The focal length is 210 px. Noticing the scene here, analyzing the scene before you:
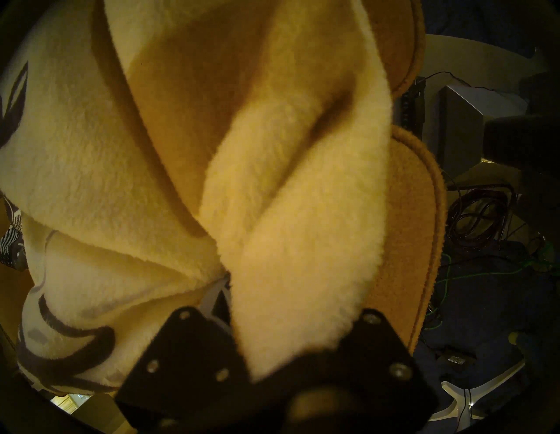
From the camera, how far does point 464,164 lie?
0.42 m

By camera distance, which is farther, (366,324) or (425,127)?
(425,127)

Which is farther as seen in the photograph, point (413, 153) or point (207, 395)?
point (413, 153)

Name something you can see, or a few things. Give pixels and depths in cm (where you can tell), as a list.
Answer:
- sofa [405,230]: 9.8 cm
- blanket [99,157]

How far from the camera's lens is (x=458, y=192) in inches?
18.77

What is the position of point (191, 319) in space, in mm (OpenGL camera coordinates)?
(-34, -39, -77)

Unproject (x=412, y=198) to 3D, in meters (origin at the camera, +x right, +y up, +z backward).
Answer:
(0.063, 0.009, -0.096)

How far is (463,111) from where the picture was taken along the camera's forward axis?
38.7cm

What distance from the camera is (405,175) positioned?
0.10 m

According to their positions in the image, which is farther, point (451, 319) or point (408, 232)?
point (451, 319)

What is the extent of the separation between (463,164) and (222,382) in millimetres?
587

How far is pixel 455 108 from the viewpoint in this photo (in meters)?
0.40

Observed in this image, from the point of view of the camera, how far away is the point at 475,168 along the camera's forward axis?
0.41 meters

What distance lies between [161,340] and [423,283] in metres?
0.12

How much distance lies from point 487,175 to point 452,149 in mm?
100

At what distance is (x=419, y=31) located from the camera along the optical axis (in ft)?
0.31

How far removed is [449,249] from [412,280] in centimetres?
66.2

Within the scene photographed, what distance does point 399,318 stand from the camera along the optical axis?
10.6 cm
